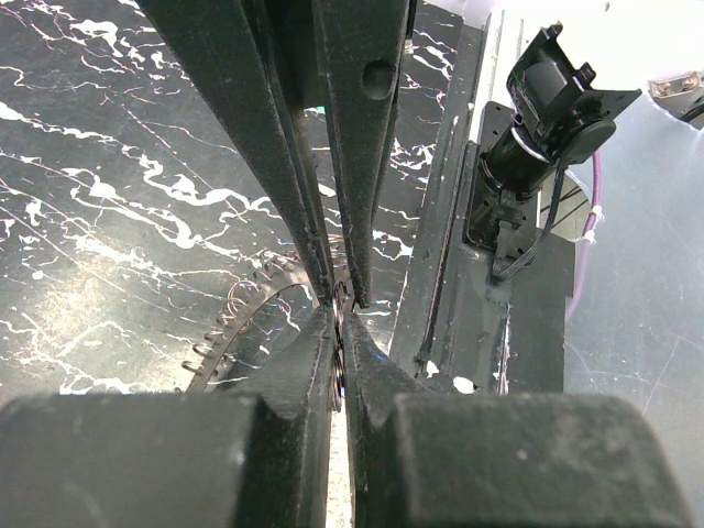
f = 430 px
Prompt: Could you work out the distance between pixel (351, 88) and pixel (532, 385)? Use centimeters. Round it. Leave out the unit.
Response: 33

Prompt: Say the depth of pixel (532, 385). Use centimeters. Round it. Leave out the unit.
Response: 35

Prompt: the depth at pixel (377, 322)? Use centimeters. Round it. Leave out the unit.
Response: 34

Prompt: Pixel (377, 322) is how far from pixel (611, 99)? Use centimeters. Round it. Leave out the unit.
Response: 24

Prompt: Camera distance of pixel (223, 266)? Use centimeters. Round it. Leave out the unit.
Response: 33

Prompt: distance from camera to pixel (312, 216)? Use centimeters. Round it. Leave out the unit.
Response: 13

Prompt: If I drew a straight line from pixel (223, 266) to pixel (549, 265), how long would it be? Use centimeters. Round it. Leave out the unit.
Response: 30

Prompt: Camera-to-pixel (611, 99) range? Use centimeters. Round it. Leave out the unit.
Response: 32

